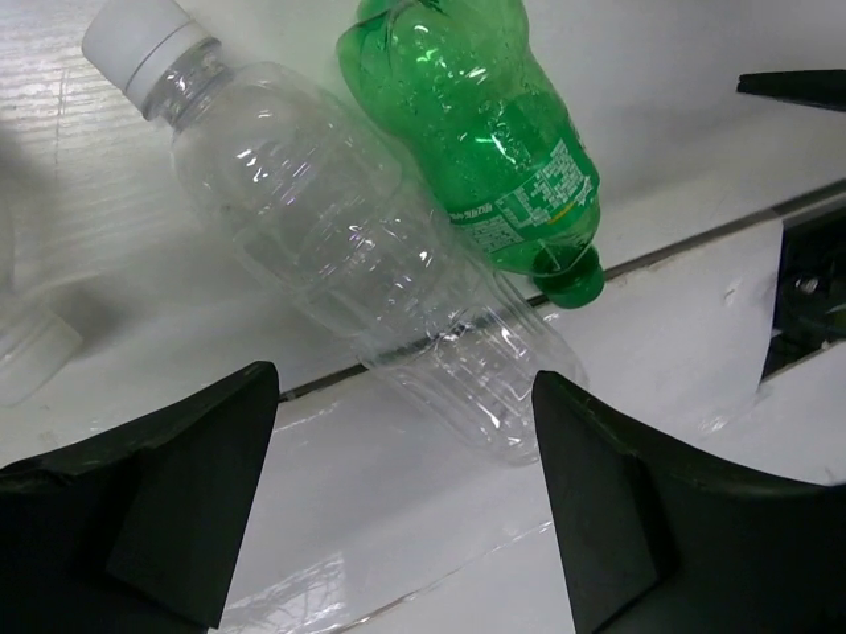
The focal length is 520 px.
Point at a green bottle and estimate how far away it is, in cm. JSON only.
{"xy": [444, 71], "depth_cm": 16.1}
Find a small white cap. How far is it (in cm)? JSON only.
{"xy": [136, 38], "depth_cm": 14.0}
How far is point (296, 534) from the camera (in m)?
0.250
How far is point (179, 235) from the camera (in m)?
0.193
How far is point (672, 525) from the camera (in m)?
0.067
